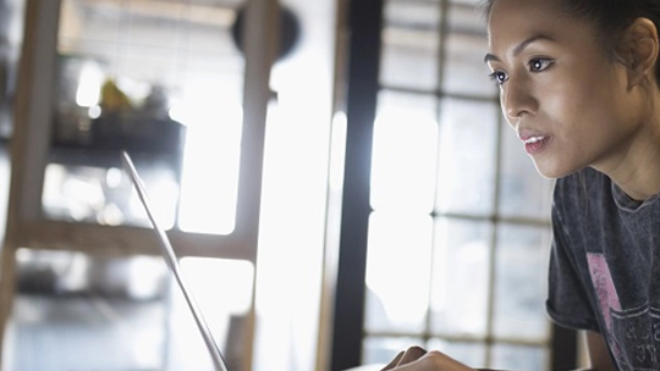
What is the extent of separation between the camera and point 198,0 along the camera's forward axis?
9.96ft

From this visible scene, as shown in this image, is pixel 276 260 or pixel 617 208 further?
pixel 276 260

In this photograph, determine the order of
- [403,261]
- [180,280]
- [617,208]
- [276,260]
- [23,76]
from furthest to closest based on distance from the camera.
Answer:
1. [276,260]
2. [403,261]
3. [23,76]
4. [617,208]
5. [180,280]

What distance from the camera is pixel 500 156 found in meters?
3.58

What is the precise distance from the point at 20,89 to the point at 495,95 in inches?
67.4

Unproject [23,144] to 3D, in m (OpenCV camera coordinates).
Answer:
(-0.90, -0.12, 2.83)

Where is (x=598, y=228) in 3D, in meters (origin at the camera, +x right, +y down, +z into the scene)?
(0.37, 0.06, 1.29)

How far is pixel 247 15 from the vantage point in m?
2.98

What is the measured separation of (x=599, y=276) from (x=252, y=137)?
1755 millimetres

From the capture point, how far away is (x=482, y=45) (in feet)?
11.7

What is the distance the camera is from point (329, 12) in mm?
3514

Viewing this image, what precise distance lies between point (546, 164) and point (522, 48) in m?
0.15

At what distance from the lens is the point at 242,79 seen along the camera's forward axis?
2968mm

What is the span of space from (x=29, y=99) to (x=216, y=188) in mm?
613

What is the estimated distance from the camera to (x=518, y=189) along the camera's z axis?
360 centimetres

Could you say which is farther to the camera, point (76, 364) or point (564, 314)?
point (76, 364)

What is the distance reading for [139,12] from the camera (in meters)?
3.00

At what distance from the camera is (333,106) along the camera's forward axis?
327 cm

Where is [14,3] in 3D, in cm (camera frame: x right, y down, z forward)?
(-97, -56, 294)

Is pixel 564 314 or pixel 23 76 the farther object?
pixel 23 76

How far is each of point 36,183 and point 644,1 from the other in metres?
2.13

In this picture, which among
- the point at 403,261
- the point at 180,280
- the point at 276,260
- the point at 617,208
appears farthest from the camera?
the point at 276,260

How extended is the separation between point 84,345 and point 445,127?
59.1 inches
